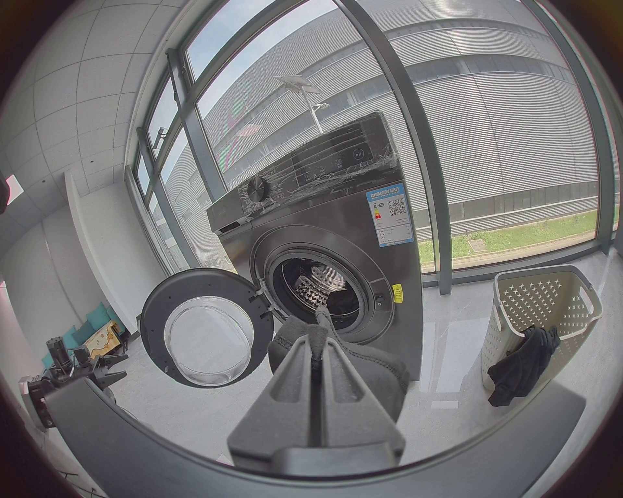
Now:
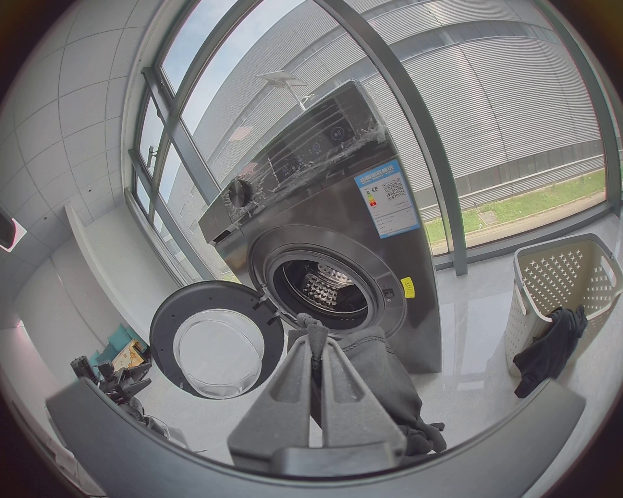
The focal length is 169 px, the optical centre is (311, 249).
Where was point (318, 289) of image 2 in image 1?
[310, 291]
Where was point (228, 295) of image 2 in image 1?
[227, 285]
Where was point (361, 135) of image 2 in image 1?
[378, 159]
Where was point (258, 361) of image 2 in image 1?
[248, 352]
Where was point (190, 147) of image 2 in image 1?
[201, 135]
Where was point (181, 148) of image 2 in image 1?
[192, 135]
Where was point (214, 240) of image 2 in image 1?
[220, 230]
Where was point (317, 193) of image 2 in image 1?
[331, 201]
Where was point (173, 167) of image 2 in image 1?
[176, 153]
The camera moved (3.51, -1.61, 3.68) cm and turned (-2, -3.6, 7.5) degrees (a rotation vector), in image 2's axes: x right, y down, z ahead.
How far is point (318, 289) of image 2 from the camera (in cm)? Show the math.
In image 1: (310, 291)
Lens distortion: small
Without the rotation = (310, 291) rotated by (2, 3.6, -7.5) degrees = (326, 284)
Shift in x = 326 - 318 = 8 px, too small to triangulate
Estimated depth: about 66.7 cm
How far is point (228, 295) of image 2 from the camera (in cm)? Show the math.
In image 1: (227, 285)
Lens distortion: too large to triangulate
Estimated depth: about 47.8 cm
